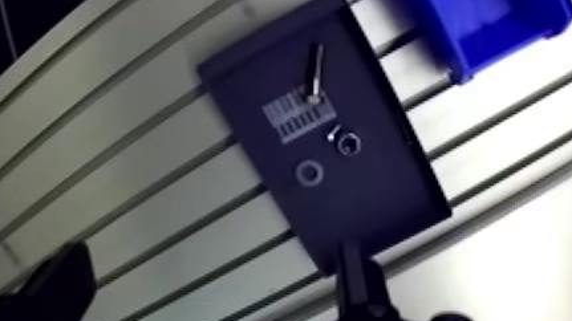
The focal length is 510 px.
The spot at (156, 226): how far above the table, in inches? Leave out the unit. 0.0
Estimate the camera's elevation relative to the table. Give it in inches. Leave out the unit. 16.4
